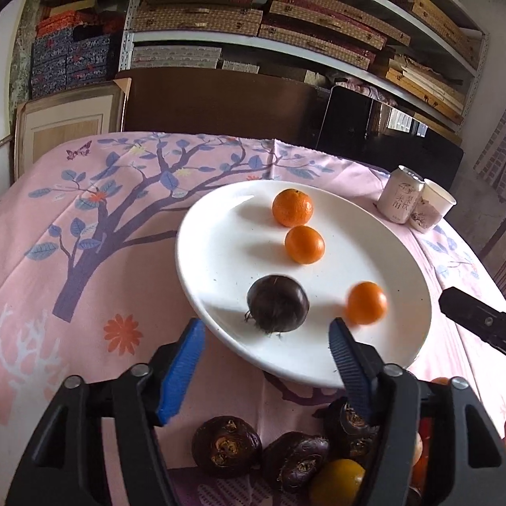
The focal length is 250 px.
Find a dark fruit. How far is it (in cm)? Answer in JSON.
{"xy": [278, 304], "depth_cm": 16.4}
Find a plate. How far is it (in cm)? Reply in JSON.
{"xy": [225, 223], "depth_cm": 25.1}
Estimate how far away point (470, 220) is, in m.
1.102
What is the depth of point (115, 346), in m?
0.145
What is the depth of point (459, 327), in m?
0.235
